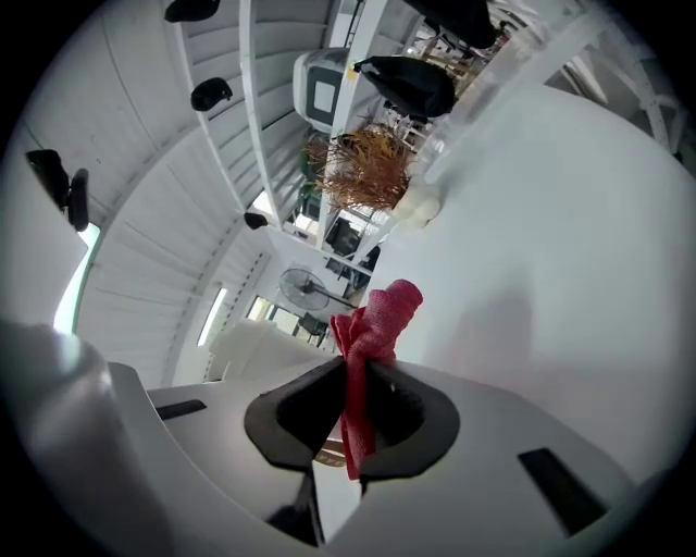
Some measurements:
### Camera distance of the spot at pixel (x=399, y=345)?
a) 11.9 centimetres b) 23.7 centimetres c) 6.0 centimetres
b)

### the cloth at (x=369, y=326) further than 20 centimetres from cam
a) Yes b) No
b)

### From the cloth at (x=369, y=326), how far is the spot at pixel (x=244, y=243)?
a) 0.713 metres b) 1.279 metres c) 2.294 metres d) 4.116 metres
d)

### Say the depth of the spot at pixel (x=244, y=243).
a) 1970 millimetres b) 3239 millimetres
b)

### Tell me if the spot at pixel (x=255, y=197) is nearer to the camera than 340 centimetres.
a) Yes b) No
a)

